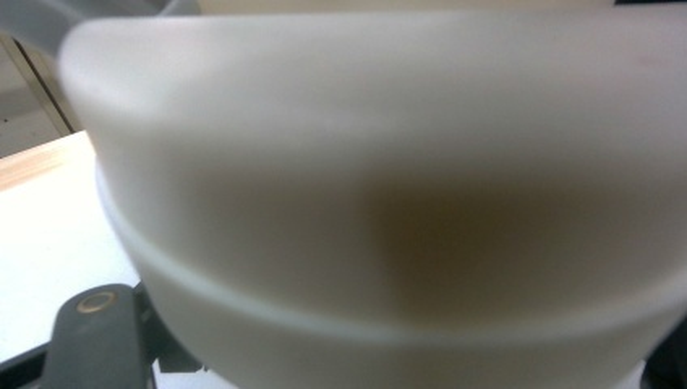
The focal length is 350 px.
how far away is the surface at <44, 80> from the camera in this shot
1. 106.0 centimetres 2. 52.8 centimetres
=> 1. 106.0 centimetres
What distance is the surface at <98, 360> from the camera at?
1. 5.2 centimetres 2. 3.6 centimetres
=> 1. 5.2 centimetres
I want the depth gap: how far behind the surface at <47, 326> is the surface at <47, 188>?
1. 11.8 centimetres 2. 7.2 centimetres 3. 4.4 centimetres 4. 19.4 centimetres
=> 2. 7.2 centimetres
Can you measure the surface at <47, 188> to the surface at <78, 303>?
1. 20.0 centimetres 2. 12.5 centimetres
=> 1. 20.0 centimetres
